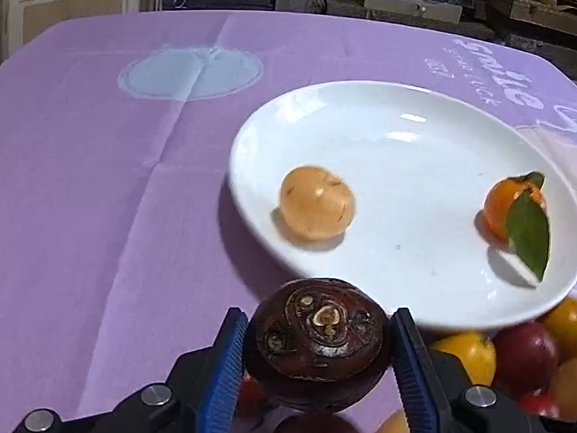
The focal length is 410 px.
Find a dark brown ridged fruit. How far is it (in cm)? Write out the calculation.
Pixel: (319, 338)
Opposite edges: (260, 304), (372, 386)
Span in the image = sqrt((372 - 260)**2 + (386 - 304)**2) = 139 px
Physical span ~ 3.9 cm
Distance = focal length * physical span / span in the image = 410 * 3.9 / 139 = 11.5 cm
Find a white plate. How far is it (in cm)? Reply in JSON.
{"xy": [418, 157], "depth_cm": 33.2}
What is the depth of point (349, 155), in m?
0.320
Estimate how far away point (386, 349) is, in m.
0.110
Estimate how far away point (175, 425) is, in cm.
6.9
